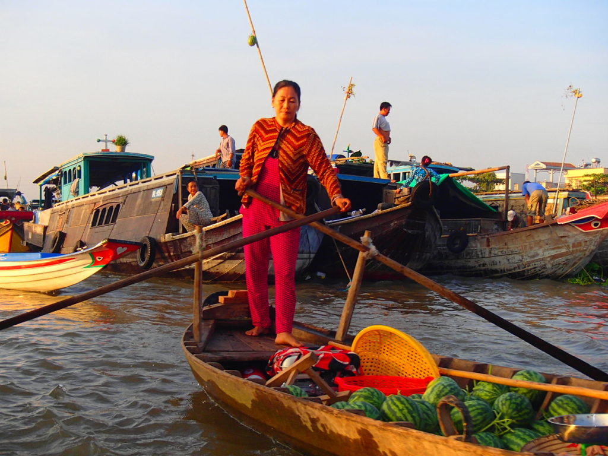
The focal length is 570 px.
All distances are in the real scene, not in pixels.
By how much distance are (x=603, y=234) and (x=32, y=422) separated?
9.69 m

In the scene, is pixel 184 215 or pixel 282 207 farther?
pixel 184 215

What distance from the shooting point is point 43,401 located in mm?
3594

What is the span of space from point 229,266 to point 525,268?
18.8 ft

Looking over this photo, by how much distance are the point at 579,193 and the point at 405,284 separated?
8476 mm

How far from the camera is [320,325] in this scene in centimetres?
623

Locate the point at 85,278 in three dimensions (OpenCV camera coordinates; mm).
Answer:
(-3150, 722, 8141)

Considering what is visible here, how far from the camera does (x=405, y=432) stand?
2.07 metres

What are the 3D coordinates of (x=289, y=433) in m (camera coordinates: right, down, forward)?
(-0.07, 0.97, 2.68)

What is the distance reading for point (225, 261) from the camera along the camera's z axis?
9.00m

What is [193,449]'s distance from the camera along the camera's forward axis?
9.58 ft

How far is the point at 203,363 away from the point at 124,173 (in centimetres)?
1193

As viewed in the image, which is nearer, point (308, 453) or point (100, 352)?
point (308, 453)

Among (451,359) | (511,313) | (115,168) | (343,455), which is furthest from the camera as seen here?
(115,168)

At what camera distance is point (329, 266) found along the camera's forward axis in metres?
10.3

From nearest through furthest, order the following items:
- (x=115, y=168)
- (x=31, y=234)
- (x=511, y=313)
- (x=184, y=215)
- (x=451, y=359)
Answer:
(x=451, y=359) < (x=511, y=313) < (x=184, y=215) < (x=115, y=168) < (x=31, y=234)

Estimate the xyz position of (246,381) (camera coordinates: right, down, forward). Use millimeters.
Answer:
(-292, 774, 2854)

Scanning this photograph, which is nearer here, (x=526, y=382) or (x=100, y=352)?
(x=526, y=382)

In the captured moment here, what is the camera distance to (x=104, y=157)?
42.4 feet

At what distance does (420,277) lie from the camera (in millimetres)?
3385

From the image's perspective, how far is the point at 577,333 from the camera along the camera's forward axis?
5961 mm

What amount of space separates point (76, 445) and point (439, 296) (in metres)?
6.71

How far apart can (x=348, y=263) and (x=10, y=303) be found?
17.7 ft
